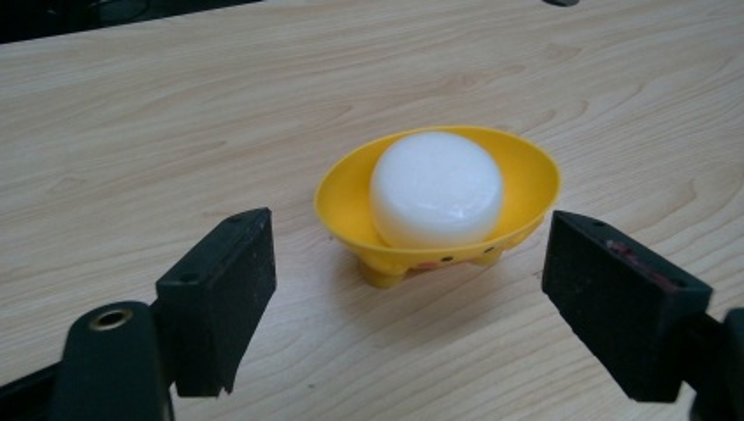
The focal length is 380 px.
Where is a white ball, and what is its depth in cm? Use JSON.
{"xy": [437, 183], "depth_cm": 18.0}
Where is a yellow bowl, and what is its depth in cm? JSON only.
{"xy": [530, 174], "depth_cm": 21.0}
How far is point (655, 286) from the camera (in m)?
0.066
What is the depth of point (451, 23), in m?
0.371
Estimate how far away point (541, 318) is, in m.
0.212
